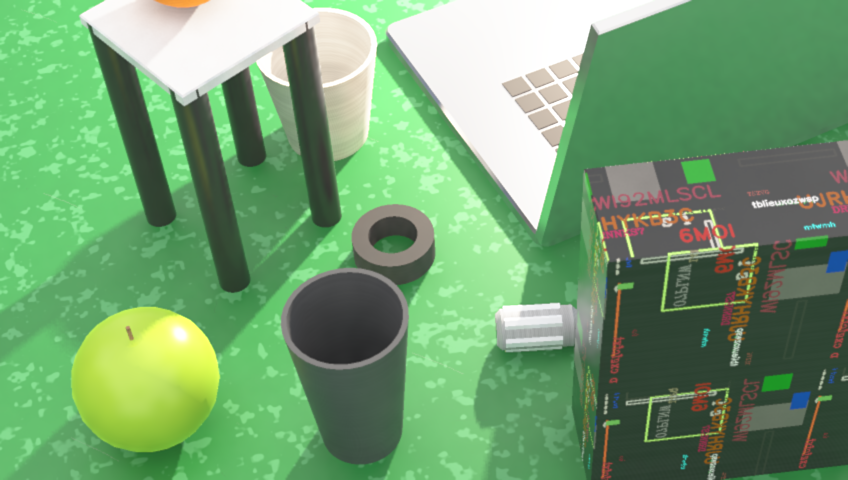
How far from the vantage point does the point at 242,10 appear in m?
0.786

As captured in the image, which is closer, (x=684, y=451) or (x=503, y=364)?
(x=684, y=451)

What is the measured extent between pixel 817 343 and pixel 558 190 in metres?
0.200

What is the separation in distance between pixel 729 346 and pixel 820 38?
0.237 metres

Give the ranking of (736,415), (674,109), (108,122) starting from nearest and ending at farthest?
(736,415) < (674,109) < (108,122)

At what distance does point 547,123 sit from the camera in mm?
942

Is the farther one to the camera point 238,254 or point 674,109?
point 238,254

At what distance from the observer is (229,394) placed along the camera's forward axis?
32.31 inches

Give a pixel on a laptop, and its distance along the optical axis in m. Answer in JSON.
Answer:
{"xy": [623, 86], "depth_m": 0.742}

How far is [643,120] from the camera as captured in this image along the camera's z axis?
2.592ft

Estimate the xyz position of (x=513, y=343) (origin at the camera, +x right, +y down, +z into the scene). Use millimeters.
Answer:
(54, 62, 814)

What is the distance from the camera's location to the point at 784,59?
0.809 m

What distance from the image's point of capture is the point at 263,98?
994 mm

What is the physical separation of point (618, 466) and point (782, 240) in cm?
18.7

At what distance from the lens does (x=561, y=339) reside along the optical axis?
0.813 metres

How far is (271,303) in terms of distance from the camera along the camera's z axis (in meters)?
0.866

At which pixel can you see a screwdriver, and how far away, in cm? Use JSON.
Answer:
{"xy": [535, 327], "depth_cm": 81.3}

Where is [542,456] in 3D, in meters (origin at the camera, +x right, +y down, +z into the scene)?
(0.068, 0.124, 0.781)

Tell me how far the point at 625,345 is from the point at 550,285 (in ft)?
0.677
